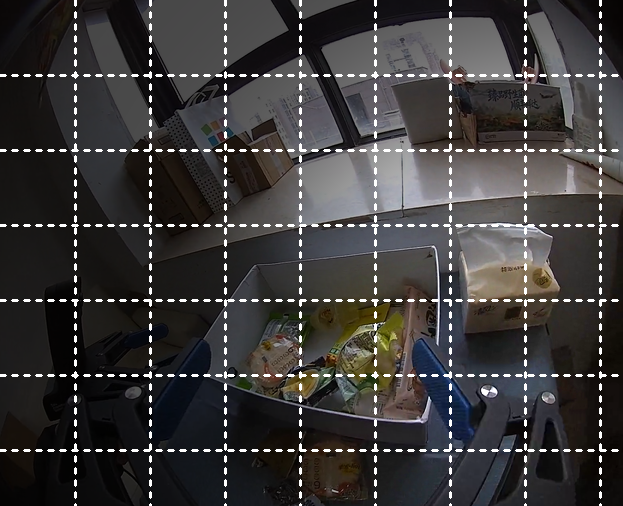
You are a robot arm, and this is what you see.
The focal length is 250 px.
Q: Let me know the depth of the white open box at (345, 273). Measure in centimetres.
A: 34.6 centimetres
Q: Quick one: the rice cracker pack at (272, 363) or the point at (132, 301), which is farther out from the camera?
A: the point at (132, 301)
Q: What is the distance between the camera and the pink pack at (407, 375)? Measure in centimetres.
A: 22.3 centimetres
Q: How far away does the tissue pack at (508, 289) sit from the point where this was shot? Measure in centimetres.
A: 21.8 centimetres
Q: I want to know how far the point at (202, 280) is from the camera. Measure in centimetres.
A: 67.0 centimetres
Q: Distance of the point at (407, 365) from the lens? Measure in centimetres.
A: 23.2 centimetres
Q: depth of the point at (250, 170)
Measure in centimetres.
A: 76.3 centimetres
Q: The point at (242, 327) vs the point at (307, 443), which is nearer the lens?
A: the point at (307, 443)
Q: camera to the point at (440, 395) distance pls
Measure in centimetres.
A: 7.4 centimetres
